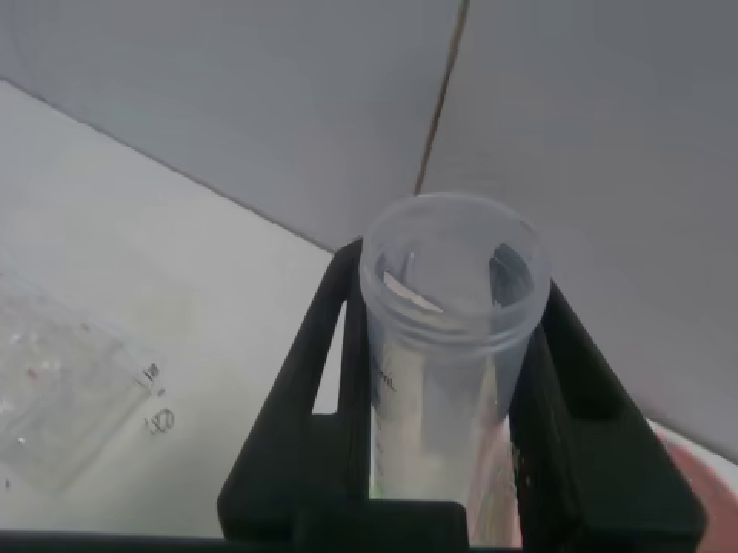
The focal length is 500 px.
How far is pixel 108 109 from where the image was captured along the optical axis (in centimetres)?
47.2

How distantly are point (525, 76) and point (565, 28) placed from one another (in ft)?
0.100

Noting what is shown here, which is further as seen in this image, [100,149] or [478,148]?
[100,149]

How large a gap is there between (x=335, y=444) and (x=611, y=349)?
1.134 feet

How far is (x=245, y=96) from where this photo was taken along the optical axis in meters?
0.371

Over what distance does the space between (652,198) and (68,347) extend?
1.291 ft

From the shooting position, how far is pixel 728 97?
213 mm

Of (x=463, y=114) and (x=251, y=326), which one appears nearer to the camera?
(x=463, y=114)

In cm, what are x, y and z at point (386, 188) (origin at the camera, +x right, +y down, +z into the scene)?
(1.3, -6.4, 36.3)

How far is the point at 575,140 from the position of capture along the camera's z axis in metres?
0.264

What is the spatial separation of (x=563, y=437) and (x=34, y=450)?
1.185ft

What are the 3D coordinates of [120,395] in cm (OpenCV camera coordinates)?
(-17.0, 8.2, 35.0)

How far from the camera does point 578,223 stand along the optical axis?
30.0 cm

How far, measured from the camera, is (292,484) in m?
0.066

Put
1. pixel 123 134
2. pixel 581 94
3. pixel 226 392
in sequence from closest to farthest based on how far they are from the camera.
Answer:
pixel 581 94 → pixel 226 392 → pixel 123 134

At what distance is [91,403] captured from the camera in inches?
13.45

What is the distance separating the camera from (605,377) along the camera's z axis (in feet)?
0.268

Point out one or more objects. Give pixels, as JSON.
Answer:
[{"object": "tube", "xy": [451, 354]}]
